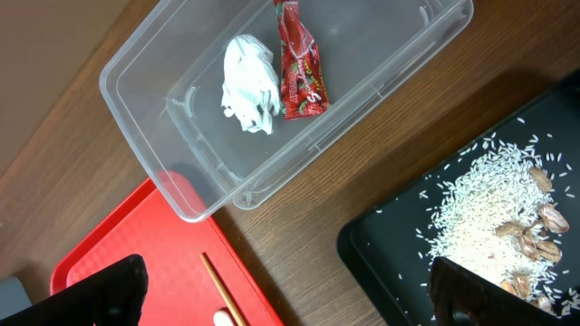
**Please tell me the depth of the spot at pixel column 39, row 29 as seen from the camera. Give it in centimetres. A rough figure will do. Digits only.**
36

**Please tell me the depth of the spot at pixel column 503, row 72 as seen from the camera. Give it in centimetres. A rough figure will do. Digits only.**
27

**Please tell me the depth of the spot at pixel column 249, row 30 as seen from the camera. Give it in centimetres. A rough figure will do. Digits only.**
35

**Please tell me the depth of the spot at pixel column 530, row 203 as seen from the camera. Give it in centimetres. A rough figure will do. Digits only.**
26

